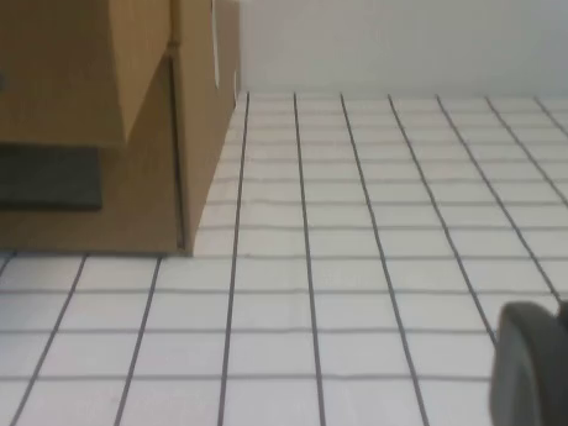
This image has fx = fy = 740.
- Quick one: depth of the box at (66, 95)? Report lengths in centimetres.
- 29.6 cm
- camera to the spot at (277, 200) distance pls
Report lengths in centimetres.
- 53.9 cm
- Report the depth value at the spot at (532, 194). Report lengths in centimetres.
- 55.0 cm
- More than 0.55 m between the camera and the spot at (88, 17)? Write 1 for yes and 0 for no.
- 0
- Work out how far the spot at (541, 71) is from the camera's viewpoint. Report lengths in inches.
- 28.8 in
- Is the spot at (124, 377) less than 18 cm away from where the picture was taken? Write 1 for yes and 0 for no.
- 0
